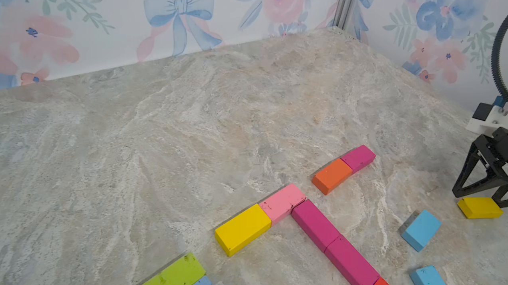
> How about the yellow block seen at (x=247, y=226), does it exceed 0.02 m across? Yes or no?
yes
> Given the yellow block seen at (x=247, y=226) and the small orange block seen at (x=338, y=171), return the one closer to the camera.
yellow block
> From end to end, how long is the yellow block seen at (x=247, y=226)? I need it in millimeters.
62
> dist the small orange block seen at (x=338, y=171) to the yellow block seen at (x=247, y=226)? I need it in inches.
6.3
